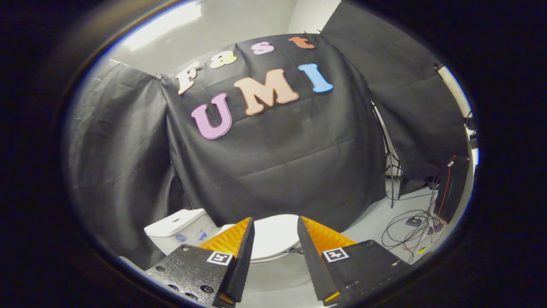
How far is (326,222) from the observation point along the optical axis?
0.704 meters

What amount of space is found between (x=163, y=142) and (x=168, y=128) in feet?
0.447

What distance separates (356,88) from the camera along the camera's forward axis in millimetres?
671

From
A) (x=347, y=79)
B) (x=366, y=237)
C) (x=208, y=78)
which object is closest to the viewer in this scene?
(x=366, y=237)

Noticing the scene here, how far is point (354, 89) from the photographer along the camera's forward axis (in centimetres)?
66.9

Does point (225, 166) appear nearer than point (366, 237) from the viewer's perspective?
No

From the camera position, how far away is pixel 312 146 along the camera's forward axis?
2.331 ft

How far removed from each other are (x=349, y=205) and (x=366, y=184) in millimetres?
184

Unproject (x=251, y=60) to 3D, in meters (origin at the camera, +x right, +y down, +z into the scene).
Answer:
(-0.182, -0.791, 0.733)

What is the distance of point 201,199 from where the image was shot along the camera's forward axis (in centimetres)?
76.8

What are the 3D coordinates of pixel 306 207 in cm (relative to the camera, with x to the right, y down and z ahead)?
(16.1, 32.0, 71.5)

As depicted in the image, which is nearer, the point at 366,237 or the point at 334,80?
the point at 366,237

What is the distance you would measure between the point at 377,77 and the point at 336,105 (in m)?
0.398

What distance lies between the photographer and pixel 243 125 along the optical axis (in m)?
0.741

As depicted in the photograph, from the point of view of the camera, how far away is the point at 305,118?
0.714 m

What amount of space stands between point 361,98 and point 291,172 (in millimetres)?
700

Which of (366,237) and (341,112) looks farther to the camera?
(341,112)

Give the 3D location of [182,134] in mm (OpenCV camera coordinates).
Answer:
(-650, -180, 769)

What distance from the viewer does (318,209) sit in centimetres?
71.0

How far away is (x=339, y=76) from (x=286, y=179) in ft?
2.681

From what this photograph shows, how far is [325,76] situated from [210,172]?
1005mm

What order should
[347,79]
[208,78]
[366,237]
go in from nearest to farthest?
[366,237]
[347,79]
[208,78]

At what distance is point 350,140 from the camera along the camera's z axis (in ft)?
2.253
